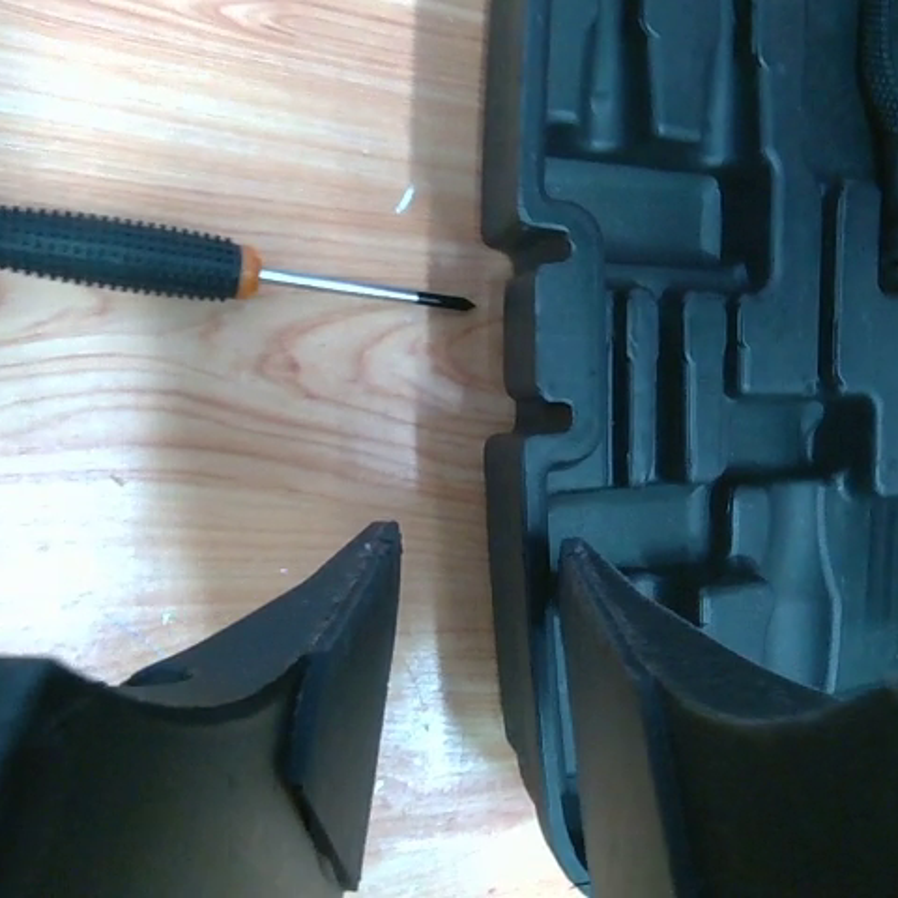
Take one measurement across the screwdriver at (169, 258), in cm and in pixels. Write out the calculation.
Actual size ≈ 1.2 cm
Edges: (164, 294), (174, 229)
Size in the image = √((174 - 164)² + (294 - 229)²) = 66 px
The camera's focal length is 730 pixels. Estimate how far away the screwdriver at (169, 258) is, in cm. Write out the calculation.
Depth = focal length · actual size / size in the image = 730 · 1.2 / 66 = 13.3 cm
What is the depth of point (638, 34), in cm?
15.3
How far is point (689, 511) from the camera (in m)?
0.173
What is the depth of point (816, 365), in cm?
17.7
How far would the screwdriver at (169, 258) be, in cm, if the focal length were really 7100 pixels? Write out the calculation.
Depth = focal length · actual size / size in the image = 7100 · 1.2 / 66 = 129.1 cm
